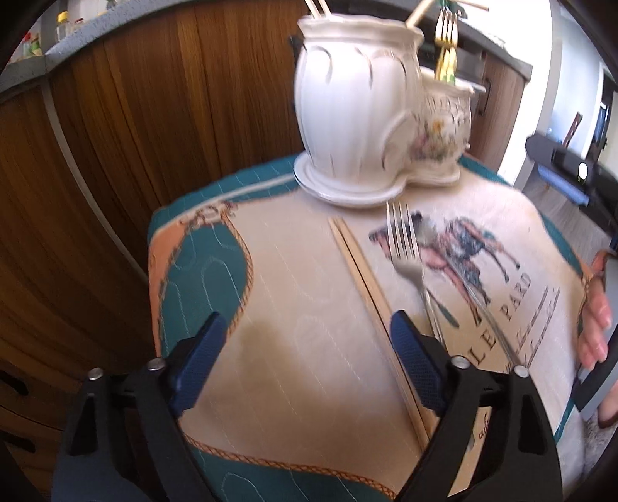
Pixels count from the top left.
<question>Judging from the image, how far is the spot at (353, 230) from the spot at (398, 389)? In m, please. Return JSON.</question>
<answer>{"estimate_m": 0.120}</answer>
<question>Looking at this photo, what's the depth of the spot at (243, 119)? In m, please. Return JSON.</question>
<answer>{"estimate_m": 0.366}</answer>
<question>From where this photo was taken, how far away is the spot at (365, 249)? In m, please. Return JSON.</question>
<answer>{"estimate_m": 0.170}</answer>
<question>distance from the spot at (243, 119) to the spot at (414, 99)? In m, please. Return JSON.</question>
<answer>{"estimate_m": 0.337}</answer>
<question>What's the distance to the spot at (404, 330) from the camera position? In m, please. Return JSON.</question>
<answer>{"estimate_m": 0.093}</answer>
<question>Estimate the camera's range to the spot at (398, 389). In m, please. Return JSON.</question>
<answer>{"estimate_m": 0.106}</answer>
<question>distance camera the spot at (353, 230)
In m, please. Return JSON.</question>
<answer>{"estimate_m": 0.183}</answer>
